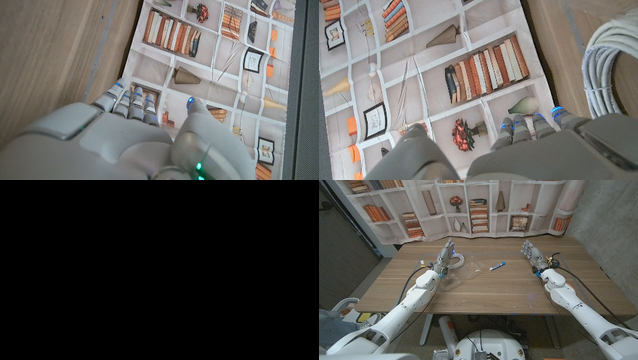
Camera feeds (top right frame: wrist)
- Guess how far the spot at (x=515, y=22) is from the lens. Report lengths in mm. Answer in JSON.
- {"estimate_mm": 497}
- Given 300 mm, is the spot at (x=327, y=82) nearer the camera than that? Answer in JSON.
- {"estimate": false}
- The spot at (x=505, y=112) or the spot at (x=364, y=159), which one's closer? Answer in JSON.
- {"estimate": "spot at (x=505, y=112)"}
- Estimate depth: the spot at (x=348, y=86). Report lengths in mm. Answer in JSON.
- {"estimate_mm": 632}
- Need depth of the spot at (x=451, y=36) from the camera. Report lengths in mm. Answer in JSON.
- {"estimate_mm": 550}
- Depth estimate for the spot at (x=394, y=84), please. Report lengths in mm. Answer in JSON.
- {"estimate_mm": 583}
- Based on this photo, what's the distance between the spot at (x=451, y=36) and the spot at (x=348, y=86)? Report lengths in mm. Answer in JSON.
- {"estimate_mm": 455}
